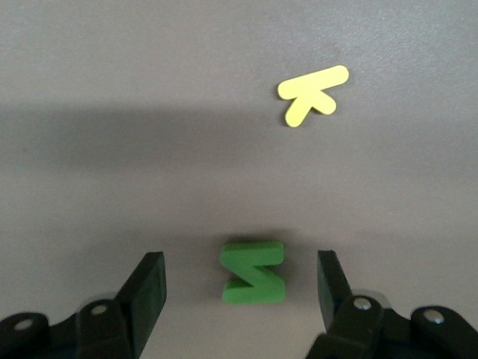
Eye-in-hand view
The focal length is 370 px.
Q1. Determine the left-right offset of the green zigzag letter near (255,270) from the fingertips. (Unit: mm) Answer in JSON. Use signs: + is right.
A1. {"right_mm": 6}

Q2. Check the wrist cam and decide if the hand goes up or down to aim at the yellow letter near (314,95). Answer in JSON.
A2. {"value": "up"}

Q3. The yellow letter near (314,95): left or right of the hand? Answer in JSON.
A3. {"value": "right"}

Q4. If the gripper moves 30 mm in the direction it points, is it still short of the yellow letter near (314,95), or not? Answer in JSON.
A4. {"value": false}

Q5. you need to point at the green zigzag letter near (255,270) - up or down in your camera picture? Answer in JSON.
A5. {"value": "down"}

